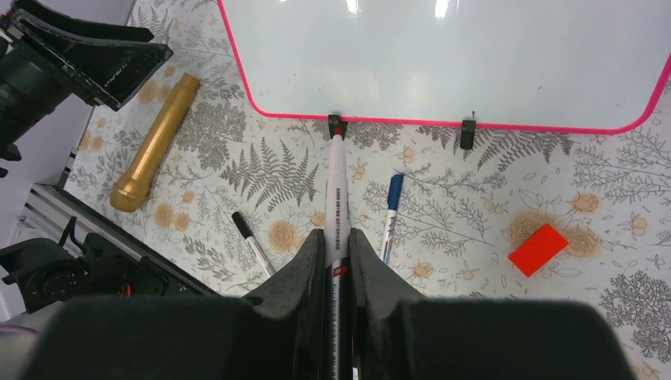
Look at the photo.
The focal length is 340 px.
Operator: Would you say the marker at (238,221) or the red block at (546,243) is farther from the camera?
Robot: marker
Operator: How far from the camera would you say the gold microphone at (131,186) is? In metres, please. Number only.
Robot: 0.514
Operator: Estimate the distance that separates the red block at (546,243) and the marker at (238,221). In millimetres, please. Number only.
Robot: 365
